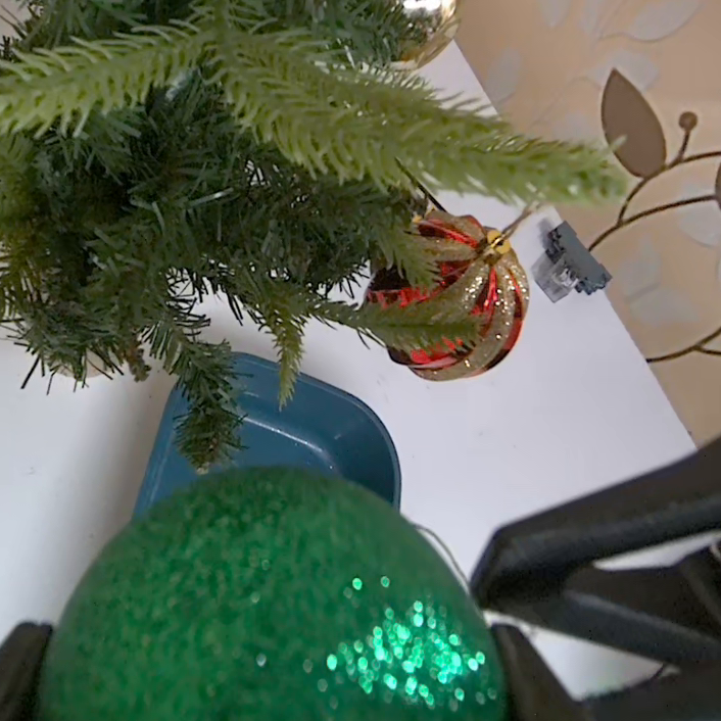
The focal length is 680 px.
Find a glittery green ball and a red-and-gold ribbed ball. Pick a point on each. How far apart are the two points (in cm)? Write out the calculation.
Glittery green ball: at (266, 681), depth ≈ 6.6 cm
Red-and-gold ribbed ball: at (457, 299), depth ≈ 28.8 cm
Gap in the image plane ≈ 8.4 cm
Depth gap = 28.8 - 6.6 = 22.2 cm
Distance = sqrt(gap in the image plane^2 + depth gap^2) = sqrt(8.4^2 + 22.2^2) = 23.7 cm
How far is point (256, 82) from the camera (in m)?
0.159
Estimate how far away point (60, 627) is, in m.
0.078
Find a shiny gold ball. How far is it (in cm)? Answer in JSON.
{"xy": [429, 1], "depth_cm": 29.0}
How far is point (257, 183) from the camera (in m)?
0.253
